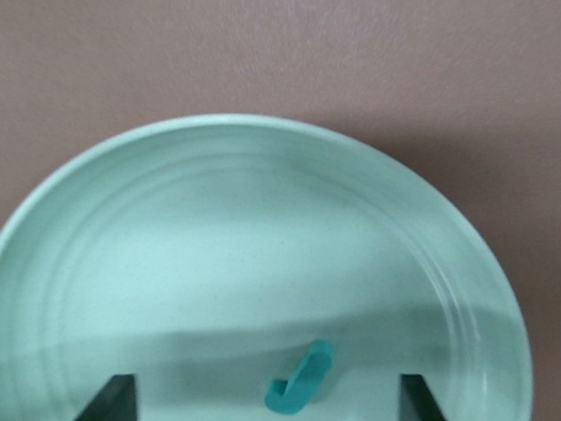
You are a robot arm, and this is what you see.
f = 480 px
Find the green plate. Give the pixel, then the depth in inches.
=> (148,225), 7.0 inches
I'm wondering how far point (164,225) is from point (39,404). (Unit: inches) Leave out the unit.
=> 3.4
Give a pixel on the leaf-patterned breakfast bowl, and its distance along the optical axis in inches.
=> Not in this picture.
